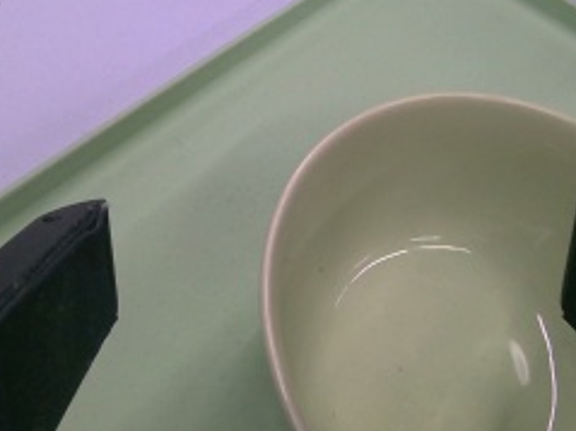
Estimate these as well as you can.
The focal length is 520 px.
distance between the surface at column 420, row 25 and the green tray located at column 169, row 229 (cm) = 16.3
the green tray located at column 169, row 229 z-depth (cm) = 17.9
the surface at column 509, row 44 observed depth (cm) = 25.7
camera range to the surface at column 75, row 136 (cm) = 19.4
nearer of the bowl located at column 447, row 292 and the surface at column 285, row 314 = surface at column 285, row 314
